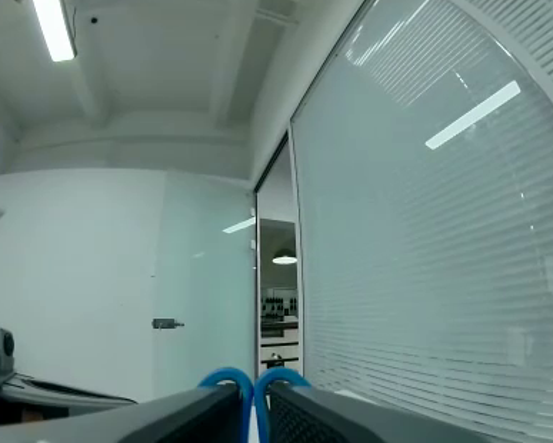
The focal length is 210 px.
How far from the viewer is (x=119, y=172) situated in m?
1.965

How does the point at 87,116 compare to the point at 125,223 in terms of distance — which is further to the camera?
the point at 87,116

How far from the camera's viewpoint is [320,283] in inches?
39.15

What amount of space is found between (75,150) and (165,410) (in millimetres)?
3269

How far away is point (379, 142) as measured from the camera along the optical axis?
78.5cm

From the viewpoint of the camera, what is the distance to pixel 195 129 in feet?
9.024

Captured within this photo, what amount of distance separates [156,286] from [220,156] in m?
1.783

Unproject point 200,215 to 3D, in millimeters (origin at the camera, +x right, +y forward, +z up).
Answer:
(-742, 2081, 81)

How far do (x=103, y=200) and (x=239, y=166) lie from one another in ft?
5.264

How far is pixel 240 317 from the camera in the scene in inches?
72.91

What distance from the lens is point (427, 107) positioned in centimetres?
59.4

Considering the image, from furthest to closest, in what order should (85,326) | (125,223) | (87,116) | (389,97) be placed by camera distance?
1. (87,116)
2. (125,223)
3. (85,326)
4. (389,97)

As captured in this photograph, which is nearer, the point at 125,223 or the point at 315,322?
the point at 315,322

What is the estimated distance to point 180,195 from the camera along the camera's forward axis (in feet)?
6.807

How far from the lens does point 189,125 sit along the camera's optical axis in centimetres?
274.8

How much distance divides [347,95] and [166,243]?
1742 millimetres

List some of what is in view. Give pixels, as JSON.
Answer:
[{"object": "blue scissors", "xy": [252, 442]}]

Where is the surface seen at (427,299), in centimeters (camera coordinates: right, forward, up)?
(41.5, 50.0, -18.8)
